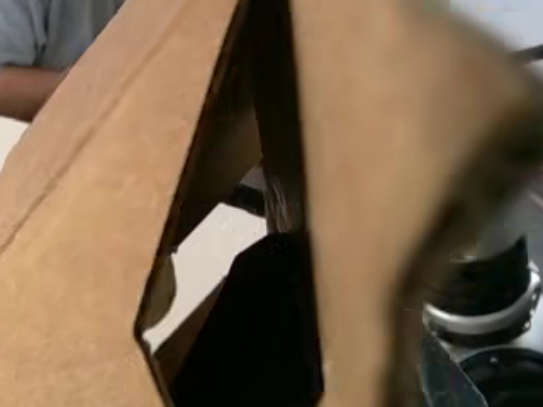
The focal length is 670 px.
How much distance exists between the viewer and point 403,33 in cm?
5.9

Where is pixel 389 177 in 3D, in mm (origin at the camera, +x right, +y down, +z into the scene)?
(10, -2, 59)

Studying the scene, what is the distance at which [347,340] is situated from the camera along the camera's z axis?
6.1cm

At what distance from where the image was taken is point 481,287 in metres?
0.31

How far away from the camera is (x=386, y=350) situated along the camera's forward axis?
0.193 ft

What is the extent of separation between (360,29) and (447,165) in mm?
16

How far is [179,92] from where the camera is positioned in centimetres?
6.0

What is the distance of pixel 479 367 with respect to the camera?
0.33 meters

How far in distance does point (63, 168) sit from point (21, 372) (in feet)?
0.06

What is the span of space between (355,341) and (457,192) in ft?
0.05

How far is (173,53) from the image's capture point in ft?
0.20

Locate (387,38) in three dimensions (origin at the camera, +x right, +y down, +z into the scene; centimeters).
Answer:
(1.0, -1.5, 6.0)

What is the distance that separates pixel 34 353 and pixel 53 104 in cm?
3.3

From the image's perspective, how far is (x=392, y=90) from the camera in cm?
5.9

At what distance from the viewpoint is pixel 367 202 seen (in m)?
0.06

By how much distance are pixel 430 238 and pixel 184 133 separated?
0.02 meters

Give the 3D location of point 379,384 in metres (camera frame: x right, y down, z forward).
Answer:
(0.009, 0.016, 0.059)

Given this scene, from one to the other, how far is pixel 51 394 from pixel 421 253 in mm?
33
